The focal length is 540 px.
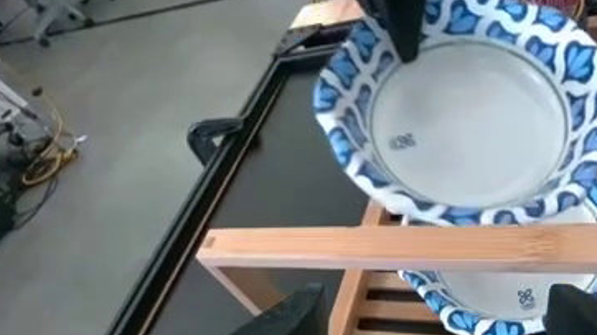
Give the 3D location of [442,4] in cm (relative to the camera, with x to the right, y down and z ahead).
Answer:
(9.7, -10.9, 35.7)

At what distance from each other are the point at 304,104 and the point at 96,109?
2738 mm

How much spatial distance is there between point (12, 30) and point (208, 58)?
255.2cm

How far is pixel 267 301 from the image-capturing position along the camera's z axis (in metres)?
0.331

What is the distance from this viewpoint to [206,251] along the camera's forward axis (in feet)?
0.973

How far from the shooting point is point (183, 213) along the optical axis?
60.6 centimetres

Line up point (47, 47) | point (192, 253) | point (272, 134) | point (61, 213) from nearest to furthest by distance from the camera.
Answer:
point (192, 253)
point (272, 134)
point (61, 213)
point (47, 47)

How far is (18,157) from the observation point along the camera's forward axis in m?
3.141

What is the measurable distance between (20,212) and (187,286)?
246.7cm

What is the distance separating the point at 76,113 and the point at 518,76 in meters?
3.224

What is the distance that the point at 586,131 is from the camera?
287 mm

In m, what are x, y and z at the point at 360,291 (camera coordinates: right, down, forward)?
(0.050, 0.100, 0.423)

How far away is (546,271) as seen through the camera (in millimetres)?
201

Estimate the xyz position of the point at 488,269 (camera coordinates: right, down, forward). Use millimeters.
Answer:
(80, 43, 214)

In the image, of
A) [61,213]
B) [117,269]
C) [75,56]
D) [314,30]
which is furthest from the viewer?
[75,56]

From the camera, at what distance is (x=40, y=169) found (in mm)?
2948

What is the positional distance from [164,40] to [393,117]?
10.863 feet

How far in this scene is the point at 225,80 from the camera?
2.765 m

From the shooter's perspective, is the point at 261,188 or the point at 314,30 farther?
the point at 314,30

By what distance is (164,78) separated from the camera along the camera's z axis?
121.43 inches

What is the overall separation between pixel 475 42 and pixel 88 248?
2149 mm

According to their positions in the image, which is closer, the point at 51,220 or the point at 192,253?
the point at 192,253
